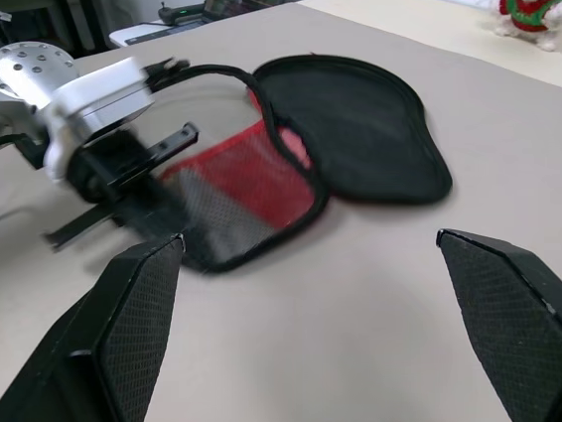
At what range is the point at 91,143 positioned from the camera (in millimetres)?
254

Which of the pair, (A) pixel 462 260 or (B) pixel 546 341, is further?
(A) pixel 462 260

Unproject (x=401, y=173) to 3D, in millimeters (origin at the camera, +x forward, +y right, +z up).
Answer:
(346, 105, 33)

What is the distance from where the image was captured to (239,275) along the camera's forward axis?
0.908ft

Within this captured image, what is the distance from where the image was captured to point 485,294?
0.279 ft

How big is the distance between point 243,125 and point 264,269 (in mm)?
184

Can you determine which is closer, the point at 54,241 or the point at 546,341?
the point at 546,341

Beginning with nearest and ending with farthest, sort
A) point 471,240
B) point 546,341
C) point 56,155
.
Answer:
1. point 546,341
2. point 471,240
3. point 56,155

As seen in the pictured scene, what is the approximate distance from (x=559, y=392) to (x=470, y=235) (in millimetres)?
40

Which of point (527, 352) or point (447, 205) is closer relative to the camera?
point (527, 352)

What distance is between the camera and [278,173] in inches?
12.84

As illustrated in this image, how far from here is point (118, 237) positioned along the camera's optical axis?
0.948 feet

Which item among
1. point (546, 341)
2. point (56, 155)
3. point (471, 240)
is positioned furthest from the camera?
point (56, 155)

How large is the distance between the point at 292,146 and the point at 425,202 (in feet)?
0.40

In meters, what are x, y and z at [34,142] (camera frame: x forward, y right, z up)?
(0.265, -0.172, 0.048)

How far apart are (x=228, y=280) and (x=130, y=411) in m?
0.21

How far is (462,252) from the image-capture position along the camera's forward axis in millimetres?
96

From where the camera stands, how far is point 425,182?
33.9 centimetres

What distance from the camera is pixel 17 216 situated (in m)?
0.31

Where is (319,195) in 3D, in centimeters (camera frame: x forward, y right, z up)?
(31.2, 3.0, 1.3)

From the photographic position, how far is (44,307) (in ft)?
0.83

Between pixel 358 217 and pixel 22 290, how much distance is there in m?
0.25

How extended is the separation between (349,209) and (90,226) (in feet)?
0.65
